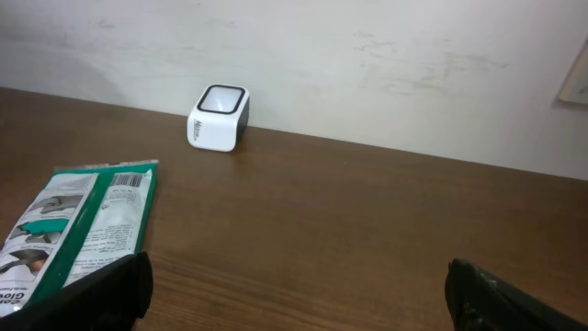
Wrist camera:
Is the packet at (78, 229) to be moved right or left in the image to line up with the gripper, which stays still? right
vertically in the picture, does the packet at (78, 229) go down or up to reach the barcode at (123, 179)? up
gripper needs to avoid the barcode at (123, 179) — move left or right? right
fingertips past the packet at (78, 229) after moving the gripper 44 centimetres forward? Yes or no? yes
